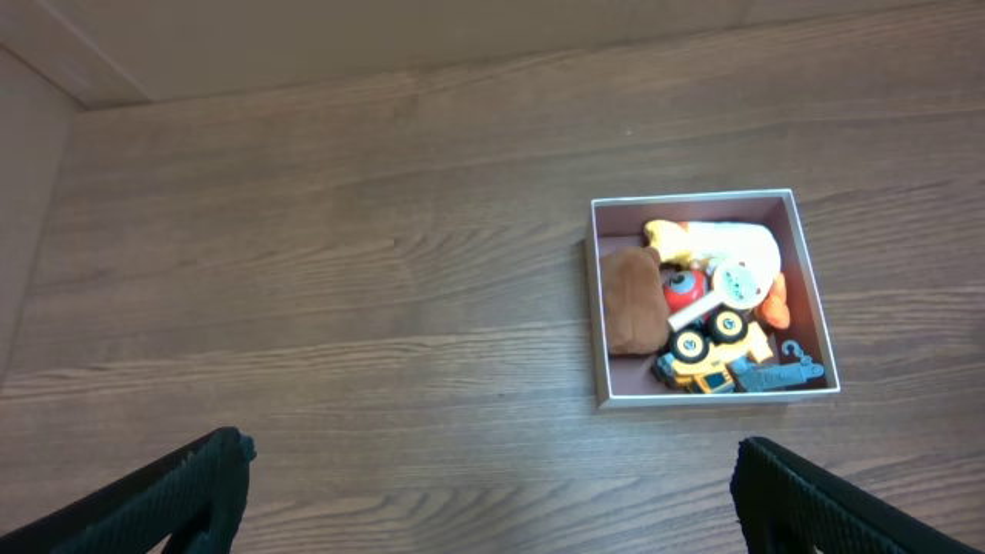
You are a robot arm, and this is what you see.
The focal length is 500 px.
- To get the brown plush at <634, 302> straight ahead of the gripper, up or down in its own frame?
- Down.
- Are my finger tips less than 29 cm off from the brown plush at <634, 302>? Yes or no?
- No.
